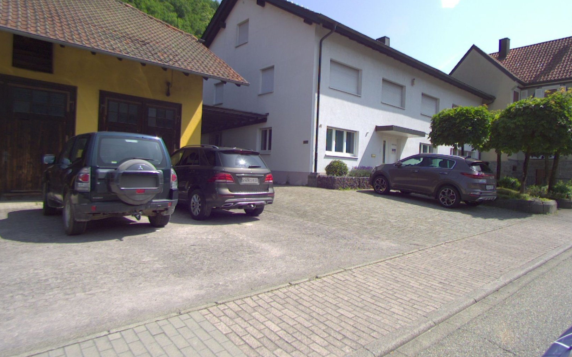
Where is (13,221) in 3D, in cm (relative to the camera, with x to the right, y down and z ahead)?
(-568, 86, 728)

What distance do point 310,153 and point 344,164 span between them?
1446mm

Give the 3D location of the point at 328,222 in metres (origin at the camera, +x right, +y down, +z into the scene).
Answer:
(1.04, 1.04, 8.62)

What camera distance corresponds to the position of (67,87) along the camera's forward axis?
10.8 m

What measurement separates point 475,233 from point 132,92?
1115 cm

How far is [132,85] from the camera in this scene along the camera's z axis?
39.3 feet

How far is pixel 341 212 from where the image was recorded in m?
9.45

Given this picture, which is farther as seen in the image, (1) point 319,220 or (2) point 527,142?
(2) point 527,142

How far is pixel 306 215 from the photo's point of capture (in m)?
9.50

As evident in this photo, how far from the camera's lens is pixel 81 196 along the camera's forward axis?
18.7ft

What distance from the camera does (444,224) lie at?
8425 mm

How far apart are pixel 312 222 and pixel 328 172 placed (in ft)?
20.8

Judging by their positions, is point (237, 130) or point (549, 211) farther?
point (237, 130)

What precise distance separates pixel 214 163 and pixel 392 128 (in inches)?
442

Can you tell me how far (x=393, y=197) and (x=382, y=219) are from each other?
3768mm

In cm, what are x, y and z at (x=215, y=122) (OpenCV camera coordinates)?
(-387, -296, 1908)

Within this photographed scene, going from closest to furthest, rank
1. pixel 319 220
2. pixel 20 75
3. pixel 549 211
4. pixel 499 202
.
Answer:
pixel 319 220 < pixel 20 75 < pixel 549 211 < pixel 499 202

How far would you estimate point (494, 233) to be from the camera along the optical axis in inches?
306

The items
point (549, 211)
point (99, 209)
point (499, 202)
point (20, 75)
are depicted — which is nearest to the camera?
point (99, 209)

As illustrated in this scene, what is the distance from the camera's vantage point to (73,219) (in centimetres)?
601

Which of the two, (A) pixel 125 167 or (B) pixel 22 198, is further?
(B) pixel 22 198

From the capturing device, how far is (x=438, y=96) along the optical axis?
70.7 feet

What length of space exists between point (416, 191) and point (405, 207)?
2.04 meters
